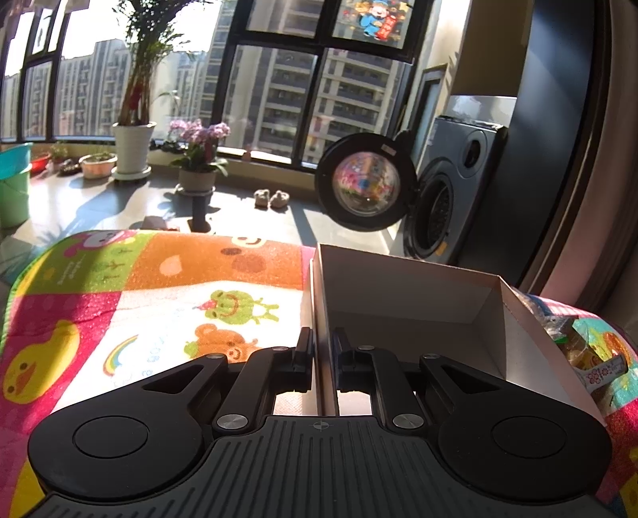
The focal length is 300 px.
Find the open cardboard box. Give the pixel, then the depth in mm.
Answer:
(403, 303), 256 mm

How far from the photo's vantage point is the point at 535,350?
7.49 inches

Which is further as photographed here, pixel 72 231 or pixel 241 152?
pixel 241 152

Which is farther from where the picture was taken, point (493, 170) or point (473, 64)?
point (473, 64)

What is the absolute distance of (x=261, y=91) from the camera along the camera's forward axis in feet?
6.411

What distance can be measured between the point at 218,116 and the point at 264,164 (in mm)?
541

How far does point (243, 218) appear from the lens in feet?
5.598

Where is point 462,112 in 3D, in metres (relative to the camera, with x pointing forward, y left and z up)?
(1.099, -0.634, 0.675)

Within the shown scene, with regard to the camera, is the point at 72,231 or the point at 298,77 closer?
the point at 72,231

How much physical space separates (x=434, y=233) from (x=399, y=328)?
1.069 metres

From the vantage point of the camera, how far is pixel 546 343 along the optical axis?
0.181 metres

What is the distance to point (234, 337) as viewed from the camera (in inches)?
8.57

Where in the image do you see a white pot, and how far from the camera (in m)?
(132,147), 1.647 m

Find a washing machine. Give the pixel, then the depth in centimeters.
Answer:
[459,191], 99.5 centimeters

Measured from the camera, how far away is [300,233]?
1.693m

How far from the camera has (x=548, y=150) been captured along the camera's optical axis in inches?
22.00

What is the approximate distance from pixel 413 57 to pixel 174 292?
6.496ft

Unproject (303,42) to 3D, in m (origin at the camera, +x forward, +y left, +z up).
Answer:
(1.707, 0.122, 1.583)

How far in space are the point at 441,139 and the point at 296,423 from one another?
1.367 meters

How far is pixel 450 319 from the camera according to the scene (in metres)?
0.270
